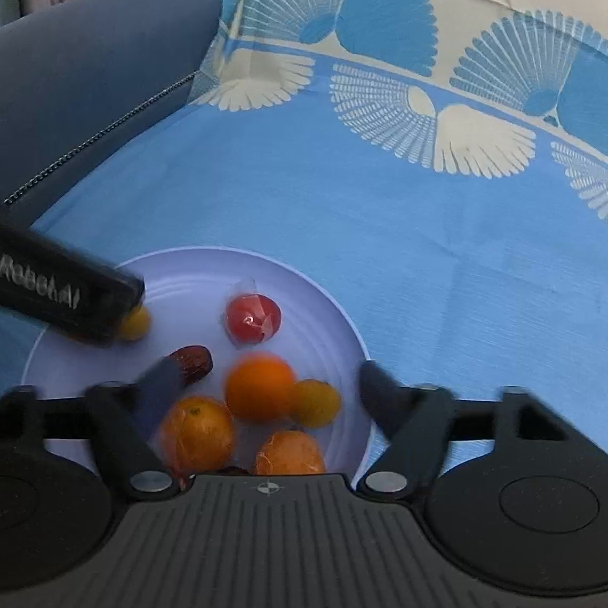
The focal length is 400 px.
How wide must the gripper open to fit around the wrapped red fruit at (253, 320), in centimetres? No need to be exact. It measures about 3 centimetres.
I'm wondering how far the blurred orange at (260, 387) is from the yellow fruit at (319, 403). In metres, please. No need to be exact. roughly 0.03 metres
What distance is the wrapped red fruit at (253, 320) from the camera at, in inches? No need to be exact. It's 9 inches away.
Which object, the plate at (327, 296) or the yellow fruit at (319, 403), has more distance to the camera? It's the plate.
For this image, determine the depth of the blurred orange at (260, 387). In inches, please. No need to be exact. Around 8 inches.
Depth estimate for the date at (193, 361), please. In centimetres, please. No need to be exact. Looks like 22 centimetres.
